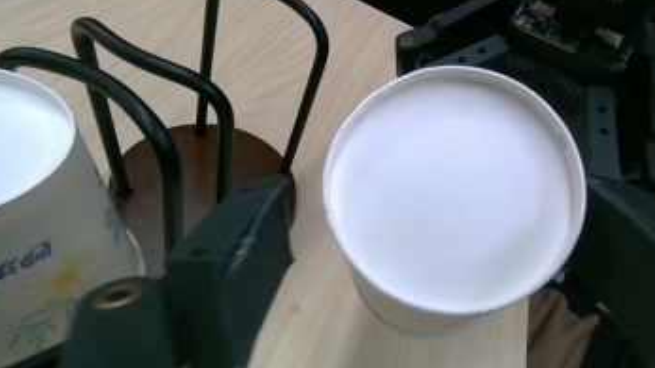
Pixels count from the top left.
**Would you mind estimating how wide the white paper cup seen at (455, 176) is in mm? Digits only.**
51

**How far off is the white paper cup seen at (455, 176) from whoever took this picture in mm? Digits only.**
85

